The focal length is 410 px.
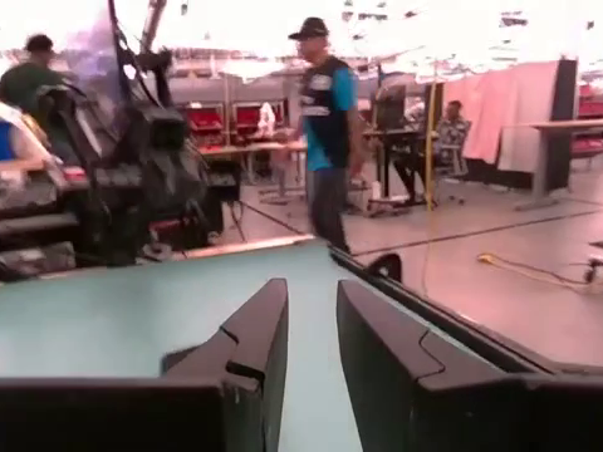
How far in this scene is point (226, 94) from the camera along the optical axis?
3.983 m

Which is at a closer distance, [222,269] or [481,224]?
[222,269]

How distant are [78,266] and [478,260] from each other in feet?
9.503

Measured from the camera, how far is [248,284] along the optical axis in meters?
0.620

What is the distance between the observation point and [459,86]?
4.395m

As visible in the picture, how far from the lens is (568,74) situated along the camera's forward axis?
3986mm

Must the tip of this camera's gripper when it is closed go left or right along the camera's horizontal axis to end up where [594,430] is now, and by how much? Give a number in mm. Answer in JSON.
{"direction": "right", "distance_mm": 25}

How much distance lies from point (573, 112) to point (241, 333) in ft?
16.028

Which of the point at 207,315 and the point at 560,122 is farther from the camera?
the point at 560,122

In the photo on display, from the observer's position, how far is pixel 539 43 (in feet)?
13.626

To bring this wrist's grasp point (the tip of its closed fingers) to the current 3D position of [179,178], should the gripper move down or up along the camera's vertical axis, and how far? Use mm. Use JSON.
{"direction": "up", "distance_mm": 73}

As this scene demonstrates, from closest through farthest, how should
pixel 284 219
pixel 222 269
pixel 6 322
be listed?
pixel 6 322 → pixel 222 269 → pixel 284 219

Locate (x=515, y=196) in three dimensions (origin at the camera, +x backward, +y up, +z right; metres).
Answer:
(-4.538, 0.315, 2.269)

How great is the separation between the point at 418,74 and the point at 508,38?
87.7 centimetres

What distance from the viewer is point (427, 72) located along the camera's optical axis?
436.3cm

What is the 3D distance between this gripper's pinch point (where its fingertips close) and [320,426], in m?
0.277

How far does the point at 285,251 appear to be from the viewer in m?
0.769

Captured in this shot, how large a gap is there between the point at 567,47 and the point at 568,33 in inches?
4.79

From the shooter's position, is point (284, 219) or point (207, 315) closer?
point (207, 315)

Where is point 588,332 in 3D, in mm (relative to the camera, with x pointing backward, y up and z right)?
(-2160, -533, 1435)

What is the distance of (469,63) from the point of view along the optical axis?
430.1cm

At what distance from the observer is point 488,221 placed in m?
3.804

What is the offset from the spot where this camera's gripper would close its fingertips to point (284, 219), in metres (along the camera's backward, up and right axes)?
(-3.267, 0.076, -0.148)

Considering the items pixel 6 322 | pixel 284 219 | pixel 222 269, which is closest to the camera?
pixel 6 322

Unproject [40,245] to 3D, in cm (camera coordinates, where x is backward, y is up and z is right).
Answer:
(-69.6, -3.5, -47.0)

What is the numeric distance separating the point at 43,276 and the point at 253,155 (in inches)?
136.86

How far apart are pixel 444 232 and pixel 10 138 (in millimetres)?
3128
